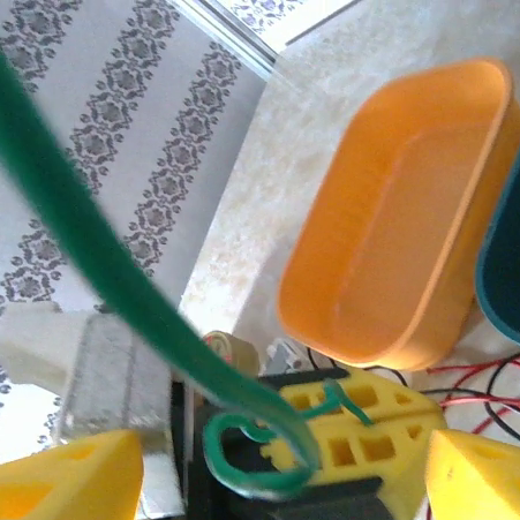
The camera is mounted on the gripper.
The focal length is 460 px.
Operator: gripper moves left: farther from the orange bin at (377, 291)? Reply YES or NO.
Robot: YES
Operator: If the gripper travels 21 inches the way it's pointing, do its fingertips stop short of the point level with the orange bin at (377, 291)? Reply YES or NO.
Robot: NO
